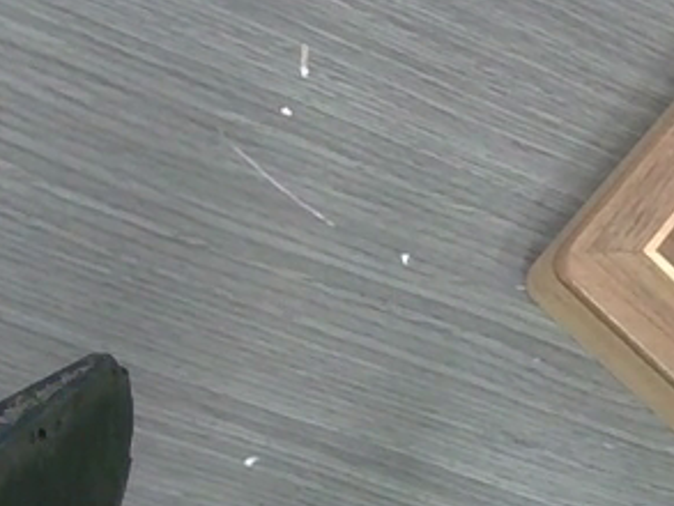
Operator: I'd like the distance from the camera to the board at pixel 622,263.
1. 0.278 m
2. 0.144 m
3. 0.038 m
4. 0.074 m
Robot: 1
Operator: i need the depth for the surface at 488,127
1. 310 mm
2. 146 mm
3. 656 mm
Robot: 1
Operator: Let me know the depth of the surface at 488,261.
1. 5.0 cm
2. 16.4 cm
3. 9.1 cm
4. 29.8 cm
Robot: 4
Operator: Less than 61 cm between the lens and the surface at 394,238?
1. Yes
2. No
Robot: 1
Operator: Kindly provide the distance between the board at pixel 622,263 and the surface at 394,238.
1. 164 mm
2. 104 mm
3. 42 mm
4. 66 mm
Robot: 4
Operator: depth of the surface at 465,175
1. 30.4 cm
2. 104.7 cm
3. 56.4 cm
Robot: 1
